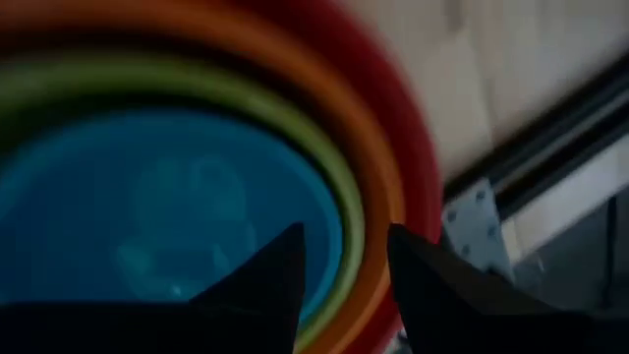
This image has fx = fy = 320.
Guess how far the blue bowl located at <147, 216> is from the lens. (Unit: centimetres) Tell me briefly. The blue bowl located at <147, 216> appears at a camera distance of 16.0 cm.
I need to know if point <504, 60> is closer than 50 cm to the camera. yes
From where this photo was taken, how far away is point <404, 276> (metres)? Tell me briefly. The distance from the camera to point <404, 276> is 0.088 m.
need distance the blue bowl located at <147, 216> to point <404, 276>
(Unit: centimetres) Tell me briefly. Taking depth into account, the blue bowl located at <147, 216> and point <404, 276> are 13.1 cm apart.
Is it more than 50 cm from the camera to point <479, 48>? no
